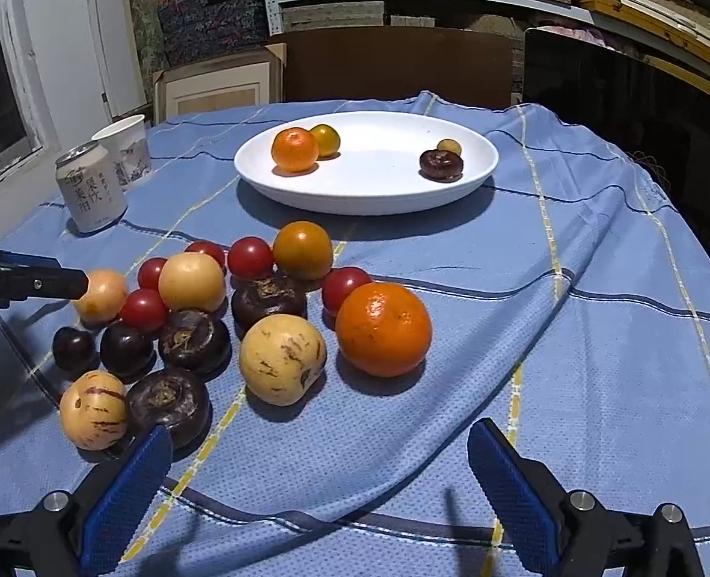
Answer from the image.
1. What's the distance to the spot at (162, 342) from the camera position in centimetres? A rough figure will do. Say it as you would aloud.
eighteen centimetres
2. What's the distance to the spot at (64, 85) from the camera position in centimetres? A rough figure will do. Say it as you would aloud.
ninety-five centimetres
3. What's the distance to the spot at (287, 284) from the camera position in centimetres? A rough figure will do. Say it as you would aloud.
twenty-one centimetres
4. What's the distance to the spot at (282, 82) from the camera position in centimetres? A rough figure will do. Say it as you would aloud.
one hundred twenty-six centimetres
